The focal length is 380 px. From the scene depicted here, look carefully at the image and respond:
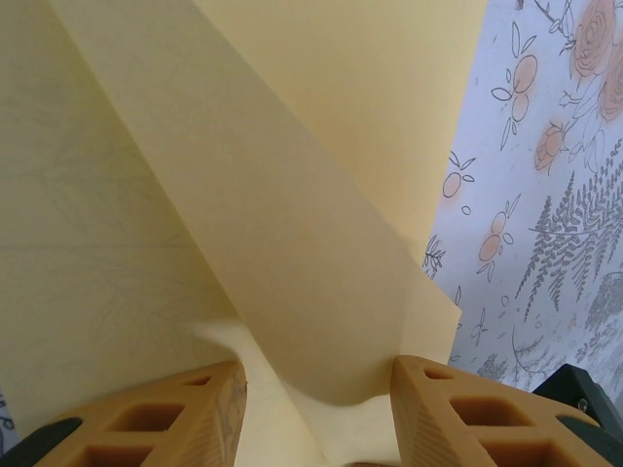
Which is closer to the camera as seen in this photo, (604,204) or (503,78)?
(503,78)

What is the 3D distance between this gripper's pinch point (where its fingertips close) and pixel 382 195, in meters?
0.048

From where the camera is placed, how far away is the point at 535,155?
14.1 centimetres

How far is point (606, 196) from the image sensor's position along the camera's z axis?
202 millimetres

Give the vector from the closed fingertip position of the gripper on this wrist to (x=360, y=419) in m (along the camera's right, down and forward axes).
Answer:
(0.013, 0.017, 0.013)

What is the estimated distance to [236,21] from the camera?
0.062 meters

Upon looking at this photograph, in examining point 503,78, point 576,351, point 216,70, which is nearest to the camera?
point 216,70

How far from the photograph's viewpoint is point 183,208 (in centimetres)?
6.9

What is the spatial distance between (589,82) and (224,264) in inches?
6.14

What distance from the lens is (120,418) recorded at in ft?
0.221

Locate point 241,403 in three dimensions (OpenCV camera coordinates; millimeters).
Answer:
(-16, 43, 96)

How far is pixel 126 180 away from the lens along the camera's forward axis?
6.3cm

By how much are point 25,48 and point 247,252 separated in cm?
4.6

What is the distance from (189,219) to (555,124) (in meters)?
0.139

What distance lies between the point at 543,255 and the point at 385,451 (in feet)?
0.398

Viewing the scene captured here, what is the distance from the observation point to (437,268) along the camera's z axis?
12.9cm

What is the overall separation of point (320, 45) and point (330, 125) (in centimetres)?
1.5

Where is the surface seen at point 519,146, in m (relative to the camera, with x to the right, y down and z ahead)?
(0.073, -0.030, 0.132)

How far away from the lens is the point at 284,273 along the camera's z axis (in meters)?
0.079

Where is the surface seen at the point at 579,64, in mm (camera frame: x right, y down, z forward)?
(98, -61, 136)

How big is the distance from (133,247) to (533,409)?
0.075 meters

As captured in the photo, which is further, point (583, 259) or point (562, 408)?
point (583, 259)

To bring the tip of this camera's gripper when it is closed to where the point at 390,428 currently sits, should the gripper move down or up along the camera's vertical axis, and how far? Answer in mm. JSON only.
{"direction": "down", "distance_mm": 23}

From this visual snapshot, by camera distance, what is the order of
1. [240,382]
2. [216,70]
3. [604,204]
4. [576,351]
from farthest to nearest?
1. [576,351]
2. [604,204]
3. [240,382]
4. [216,70]

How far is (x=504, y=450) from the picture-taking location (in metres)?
0.058

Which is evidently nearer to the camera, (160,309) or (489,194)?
(160,309)

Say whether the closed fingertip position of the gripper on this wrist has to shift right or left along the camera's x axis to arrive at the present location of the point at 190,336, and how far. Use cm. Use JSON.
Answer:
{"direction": "left", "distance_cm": 2.7}
